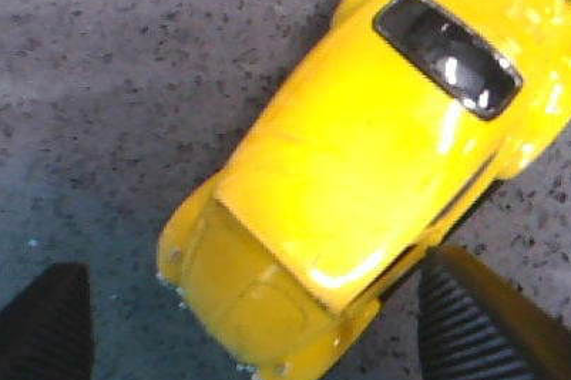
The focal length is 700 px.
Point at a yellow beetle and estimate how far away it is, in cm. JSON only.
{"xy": [463, 50], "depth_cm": 12.8}
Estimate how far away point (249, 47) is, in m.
0.19
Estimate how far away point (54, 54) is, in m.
0.21
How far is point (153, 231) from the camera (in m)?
0.21
